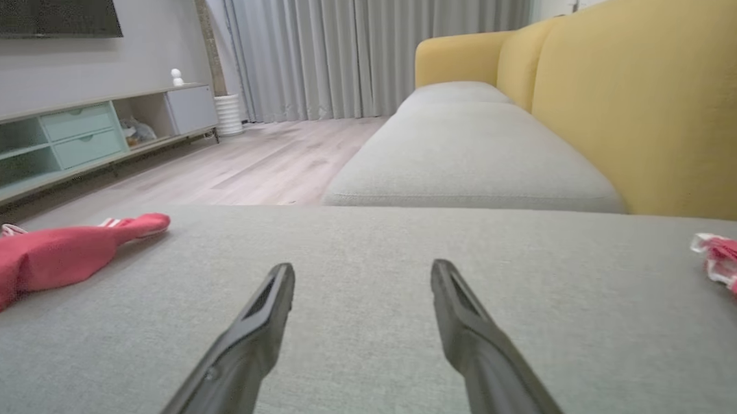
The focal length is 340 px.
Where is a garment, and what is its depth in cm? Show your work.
Pixel: (22, 264)
Endpoints: (26, 232), (48, 289)
Apparent size = √((48 − 26)² + (289 − 232)²) = 61 px
Physical size ≈ 6.1 cm
Depth = focal length × physical size / apparent size = 340 × 6.1 / 61 = 34.0 cm
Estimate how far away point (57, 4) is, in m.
1.876
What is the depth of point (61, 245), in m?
0.329
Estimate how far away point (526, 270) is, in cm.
29.6
